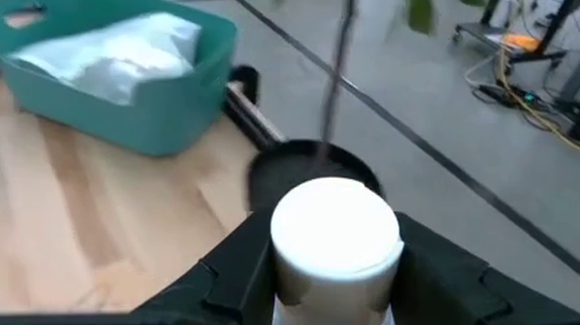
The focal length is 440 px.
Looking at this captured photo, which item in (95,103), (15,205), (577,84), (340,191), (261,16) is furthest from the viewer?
(261,16)

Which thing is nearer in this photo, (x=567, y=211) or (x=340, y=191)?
(x=340, y=191)

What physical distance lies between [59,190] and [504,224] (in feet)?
5.908

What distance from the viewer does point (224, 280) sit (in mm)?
70

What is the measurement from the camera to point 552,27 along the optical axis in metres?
2.851

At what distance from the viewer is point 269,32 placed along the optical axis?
9.669ft

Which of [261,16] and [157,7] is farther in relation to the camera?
[261,16]

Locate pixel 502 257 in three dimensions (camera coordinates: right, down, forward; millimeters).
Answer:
(819, 366, 1674)

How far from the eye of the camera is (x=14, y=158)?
18.65 inches

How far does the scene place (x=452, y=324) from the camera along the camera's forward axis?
0.067 metres

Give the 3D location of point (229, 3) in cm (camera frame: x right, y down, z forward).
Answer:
(-45.5, -120.2, 325.8)

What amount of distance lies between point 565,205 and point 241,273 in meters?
2.314

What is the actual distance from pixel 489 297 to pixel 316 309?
33 millimetres

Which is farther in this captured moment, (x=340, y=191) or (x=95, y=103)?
(x=95, y=103)

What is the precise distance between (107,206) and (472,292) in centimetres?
43.5

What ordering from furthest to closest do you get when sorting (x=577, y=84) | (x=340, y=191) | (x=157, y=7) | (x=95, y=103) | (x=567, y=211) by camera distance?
1. (x=577, y=84)
2. (x=567, y=211)
3. (x=157, y=7)
4. (x=95, y=103)
5. (x=340, y=191)

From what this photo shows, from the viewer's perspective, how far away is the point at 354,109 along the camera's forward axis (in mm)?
2338

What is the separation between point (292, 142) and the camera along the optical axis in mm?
413

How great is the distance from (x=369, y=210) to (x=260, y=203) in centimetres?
26.7

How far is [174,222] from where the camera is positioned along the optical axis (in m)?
0.442

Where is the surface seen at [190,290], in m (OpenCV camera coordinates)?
(-0.015, 0.020, 0.066)

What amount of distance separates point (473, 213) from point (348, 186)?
192.4 cm

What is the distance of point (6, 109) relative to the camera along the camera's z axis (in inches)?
21.16
